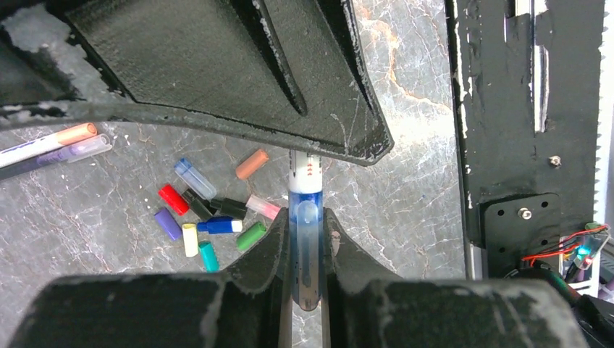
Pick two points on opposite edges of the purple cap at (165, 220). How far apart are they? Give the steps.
True span ≈ 3.1 cm
Edges: (159, 210), (177, 238)
Span in pixels = sqrt((177 - 159)^2 + (238 - 210)^2) = 33 px
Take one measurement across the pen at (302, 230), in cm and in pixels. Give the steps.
True span ≈ 1.1 cm
Edges: (290, 230), (322, 230)
Span in pixels = 322 - 290 = 32 px
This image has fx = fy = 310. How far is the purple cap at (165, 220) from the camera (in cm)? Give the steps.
Depth = focal length * true span / span in pixels = 310 * 3.1 / 33 = 29.1 cm
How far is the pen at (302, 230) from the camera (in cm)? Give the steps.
Depth = focal length * true span / span in pixels = 310 * 1.1 / 32 = 10.7 cm
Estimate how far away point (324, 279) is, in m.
0.111
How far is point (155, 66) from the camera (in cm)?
6.7
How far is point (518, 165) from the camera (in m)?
0.281
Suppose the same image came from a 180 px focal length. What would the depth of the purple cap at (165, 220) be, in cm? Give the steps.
Depth = focal length * true span / span in pixels = 180 * 3.1 / 33 = 16.9 cm
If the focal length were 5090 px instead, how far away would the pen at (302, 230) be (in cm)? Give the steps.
Depth = focal length * true span / span in pixels = 5090 * 1.1 / 32 = 175.0 cm
